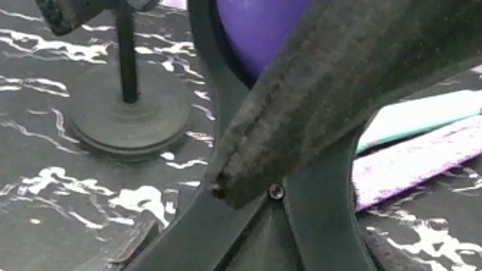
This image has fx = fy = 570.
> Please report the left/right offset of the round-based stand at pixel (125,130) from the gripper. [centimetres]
12.0 cm left
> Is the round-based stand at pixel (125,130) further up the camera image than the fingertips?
Yes
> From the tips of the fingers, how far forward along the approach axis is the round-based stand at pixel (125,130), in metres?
Around 0.261 m
